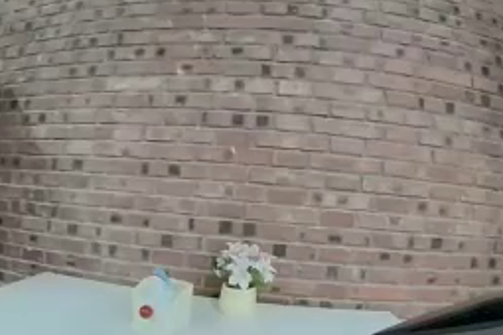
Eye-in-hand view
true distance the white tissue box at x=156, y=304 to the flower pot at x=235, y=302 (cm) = 24
